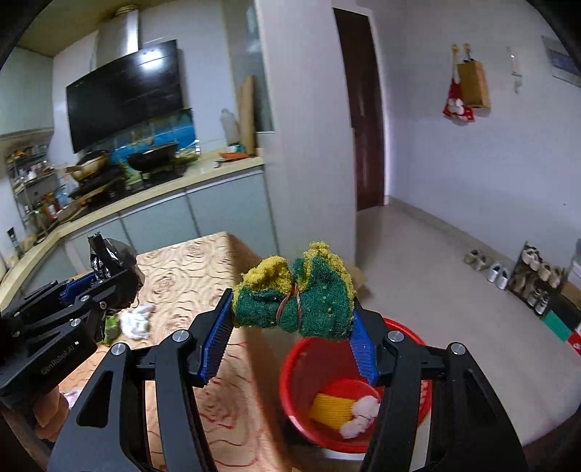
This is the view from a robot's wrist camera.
Question: The white wad @ x=136, y=320 or the surface at x=201, y=270: which one is farther away from the camera?
Answer: The farther one is the surface at x=201, y=270.

Question: By what amount is the surface at x=232, y=121 deeper than the kitchen counter @ x=166, y=188?
Answer: by 37.9 cm

Question: Which one's further back, the surface at x=232, y=349 or the surface at x=333, y=130?
Answer: I think the surface at x=333, y=130.

Question: In this photo, does the surface at x=238, y=282 lie less than 23 cm from the point the shot was taken from?
Answer: Nope.

Question: I want the one farther from the camera, the surface at x=442, y=122 or the surface at x=357, y=175.
Answer: The surface at x=357, y=175 is farther.

Question: distance from the kitchen counter @ x=166, y=188 to the white wad @ x=136, y=320?
Answer: About 74.1 cm.

